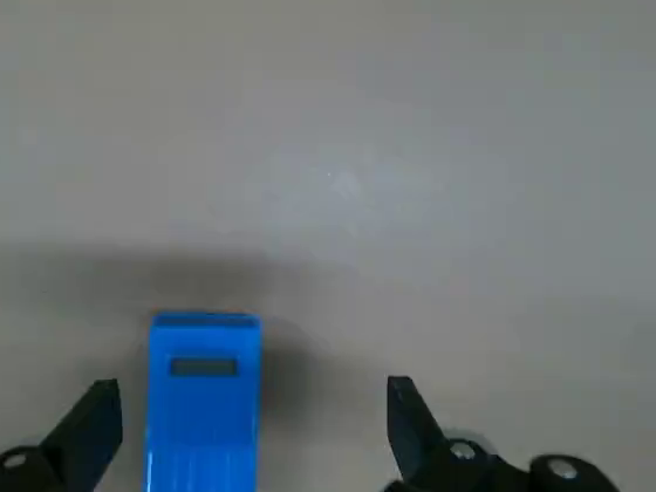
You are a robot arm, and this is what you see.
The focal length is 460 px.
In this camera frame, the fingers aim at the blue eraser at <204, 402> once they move down.
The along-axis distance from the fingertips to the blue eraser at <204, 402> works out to 50 millimeters.
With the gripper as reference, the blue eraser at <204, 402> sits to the left.
